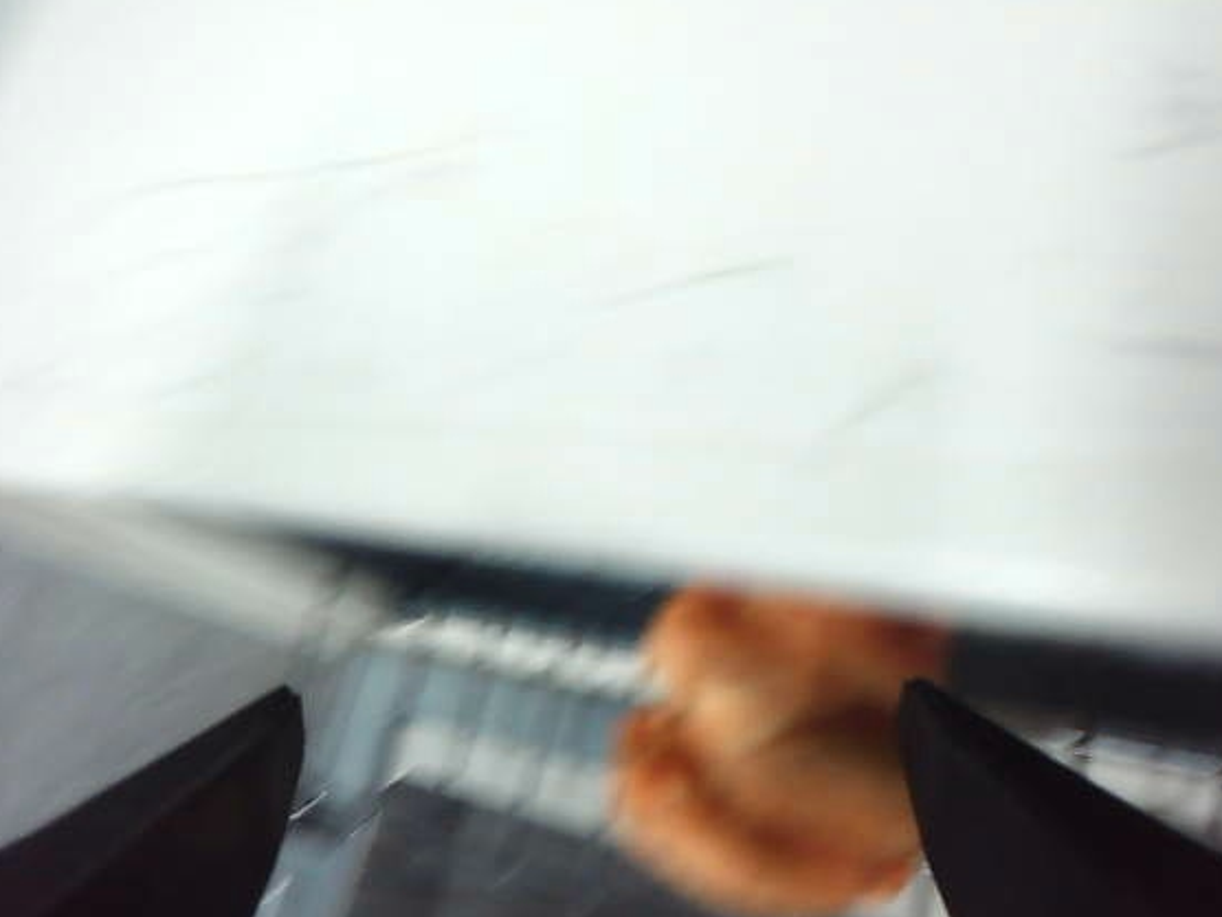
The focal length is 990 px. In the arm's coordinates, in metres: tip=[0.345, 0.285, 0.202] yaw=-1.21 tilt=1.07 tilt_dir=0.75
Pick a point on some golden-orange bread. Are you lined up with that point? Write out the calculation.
Golden-orange bread: at (754, 871)
Going straight down, the gripper lands at: (770, 804)
Offset right in the image ≈ -0.007 m
Offset up in the image ≈ -0.008 m
Image right, in the arm's axes = (cos(yaw), sin(yaw)) = (cos(-1.21), sin(-1.21)) = (0.353, -0.936)
Image up, in the arm's axes = (-sin(yaw), cos(yaw)) = (0.936, 0.353)
Move = offset right * image right + offset up * image up = -0.007 * (0.353, -0.936) + (-0.008) * (0.936, 0.353) = (-0.010, 0.004) m
Goal = tip + move = (0.345, 0.285) + (-0.010, 0.004) = (0.335, 0.289) m
Length of the move = sqrt((-0.010)^2 + 0.004^2) = 0.011 m
Lined up (within 0.02 m)? 0.011 < 0.02, so yes
